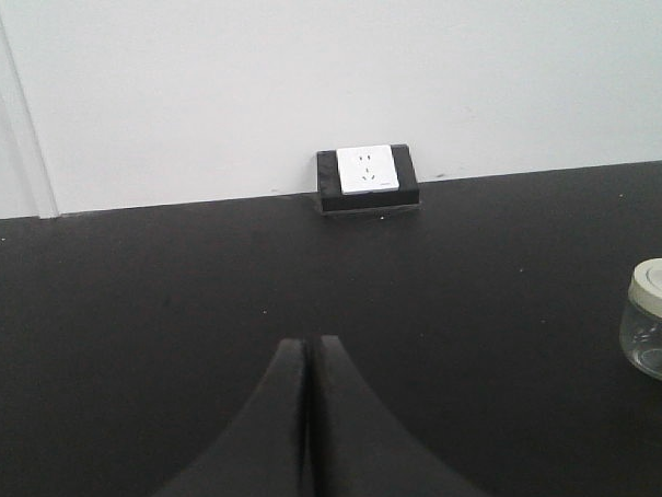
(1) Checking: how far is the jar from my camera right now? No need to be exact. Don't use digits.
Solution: Seventeen inches.
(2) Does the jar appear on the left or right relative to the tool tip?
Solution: Right.
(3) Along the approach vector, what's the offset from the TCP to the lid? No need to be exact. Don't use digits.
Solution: Ten inches.
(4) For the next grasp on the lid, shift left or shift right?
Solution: Right.
